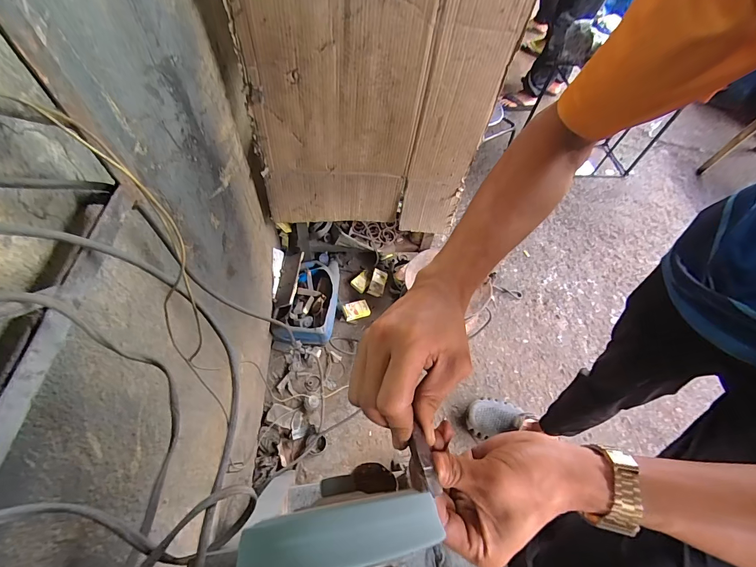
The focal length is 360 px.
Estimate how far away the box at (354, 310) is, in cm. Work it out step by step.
Edge pixels: (343, 314), (369, 307)
True size ≈ 9.7 cm
Apparent size = √((369 - 343)² + (314 - 307)²) = 27 px
Depth = focal length × true size / apparent size = 360 × 9.7 / 27 = 129.3 cm
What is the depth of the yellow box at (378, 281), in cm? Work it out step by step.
Edge pixels: (381, 270), (373, 296)
True size ≈ 10.2 cm
Apparent size = √((381 - 373)² + (296 - 270)²) = 27 px
Depth = focal length × true size / apparent size = 360 × 10.2 / 27 = 136.0 cm
